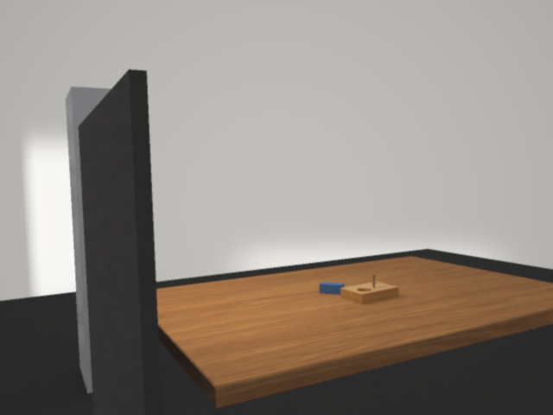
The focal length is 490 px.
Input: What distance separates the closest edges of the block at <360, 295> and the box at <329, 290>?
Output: 2 cm.
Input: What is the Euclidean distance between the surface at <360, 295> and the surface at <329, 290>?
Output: 11 cm.
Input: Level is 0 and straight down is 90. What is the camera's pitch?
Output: 4°.
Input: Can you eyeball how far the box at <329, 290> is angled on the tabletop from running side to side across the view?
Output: 23°.
